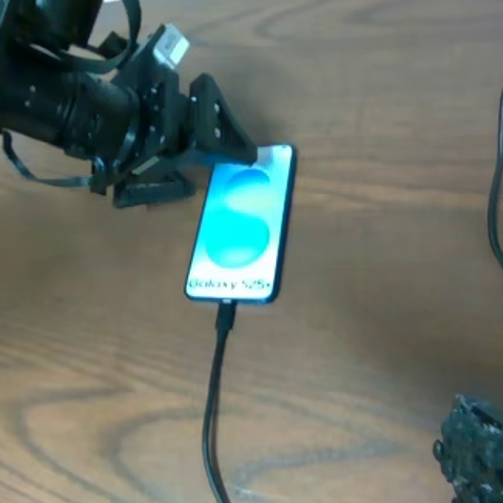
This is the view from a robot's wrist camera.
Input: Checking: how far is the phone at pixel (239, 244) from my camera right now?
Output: ~0.41 meters
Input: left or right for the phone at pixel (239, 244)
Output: Right
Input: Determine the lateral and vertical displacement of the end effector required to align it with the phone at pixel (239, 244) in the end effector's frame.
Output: Right by 0.05 meters, down by 0.08 meters
